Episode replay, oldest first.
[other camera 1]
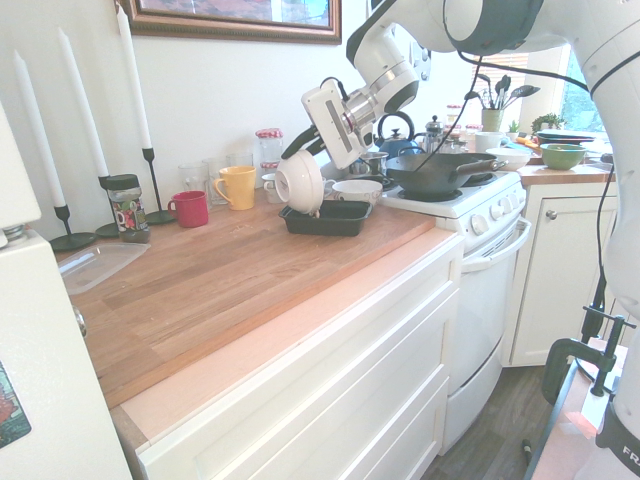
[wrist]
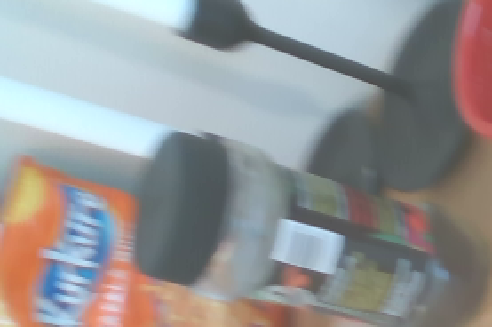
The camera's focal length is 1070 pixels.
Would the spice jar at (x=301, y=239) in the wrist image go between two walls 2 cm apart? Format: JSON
{"result": false}
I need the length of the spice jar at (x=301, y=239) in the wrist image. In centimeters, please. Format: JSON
{"result_cm": 16.5}
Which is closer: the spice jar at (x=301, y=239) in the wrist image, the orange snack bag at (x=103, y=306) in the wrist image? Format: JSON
{"result": "spice jar"}
